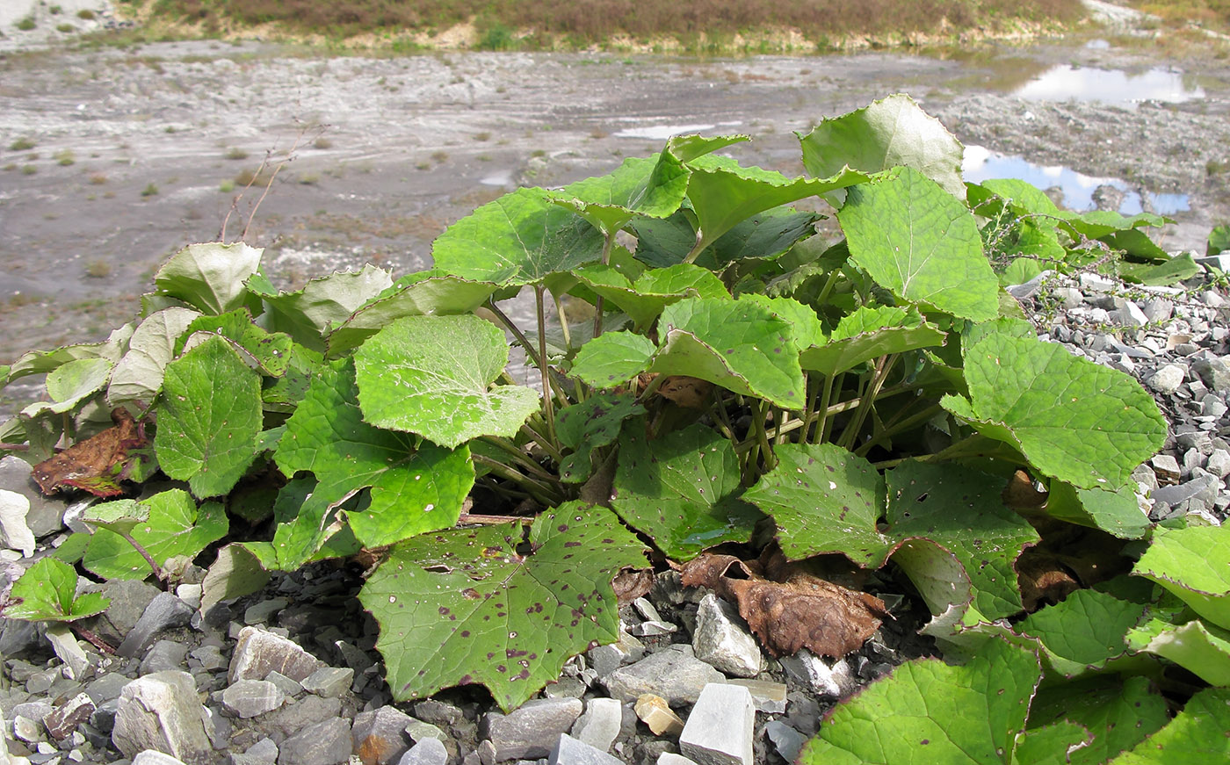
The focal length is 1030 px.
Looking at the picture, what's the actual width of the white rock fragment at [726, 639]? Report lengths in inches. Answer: 1.5
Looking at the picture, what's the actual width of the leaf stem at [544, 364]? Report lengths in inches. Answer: 0.2
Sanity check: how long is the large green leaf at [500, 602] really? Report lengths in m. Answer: 0.178
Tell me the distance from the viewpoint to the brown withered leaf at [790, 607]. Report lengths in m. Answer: 0.668
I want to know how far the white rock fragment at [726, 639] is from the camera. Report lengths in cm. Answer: 66.0
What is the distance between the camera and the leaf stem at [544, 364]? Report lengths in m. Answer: 0.796
